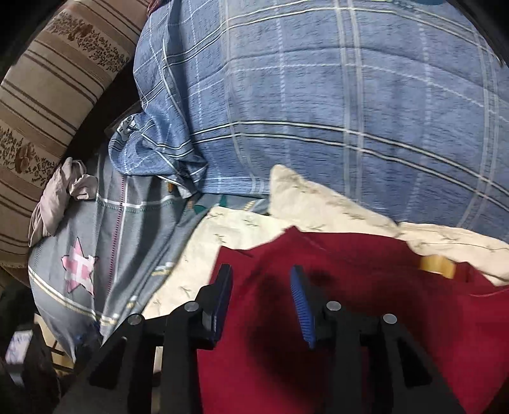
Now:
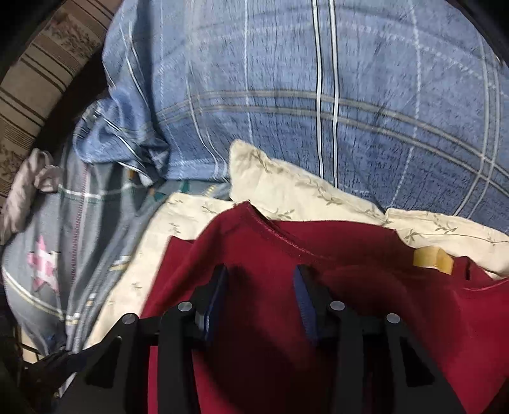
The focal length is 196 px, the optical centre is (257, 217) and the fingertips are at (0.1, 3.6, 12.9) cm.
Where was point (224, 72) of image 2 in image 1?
[263, 102]
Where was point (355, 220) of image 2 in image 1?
[373, 233]
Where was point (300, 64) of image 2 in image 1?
[330, 100]
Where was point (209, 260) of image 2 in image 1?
[259, 268]
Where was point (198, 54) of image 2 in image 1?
[238, 83]
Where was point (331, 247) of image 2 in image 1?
[353, 255]
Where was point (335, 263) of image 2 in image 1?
[356, 269]
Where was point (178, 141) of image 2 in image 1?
[216, 159]
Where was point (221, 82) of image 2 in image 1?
[261, 112]
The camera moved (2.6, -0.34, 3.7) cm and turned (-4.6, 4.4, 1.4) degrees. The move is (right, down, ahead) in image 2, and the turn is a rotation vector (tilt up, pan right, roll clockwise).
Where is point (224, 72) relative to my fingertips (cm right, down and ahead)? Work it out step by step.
Same point in image 1: (263, 102)
Lens distortion: too large to triangulate
Estimated depth: about 18.2 cm
Right of the camera: about -3.9 cm
Down from the camera: about -17.1 cm
Offset = (right, down, depth) - fingertips = (-3.9, -17.1, 18.2) - (0.1, 3.6, 12.9) = (-4.0, -20.7, 5.3) cm
Between the fingers? no
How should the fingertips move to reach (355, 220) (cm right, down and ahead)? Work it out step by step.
Same point in image 1: (373, 233)
Lens distortion: too large to triangulate
Estimated depth: about 14.5 cm
Right of the camera: about 7.9 cm
Down from the camera: about 0.3 cm
Offset = (right, down, depth) - fingertips = (7.9, 0.3, 14.5) - (0.1, 3.6, 12.9) = (7.8, -3.3, 1.6) cm
Between the fingers? no
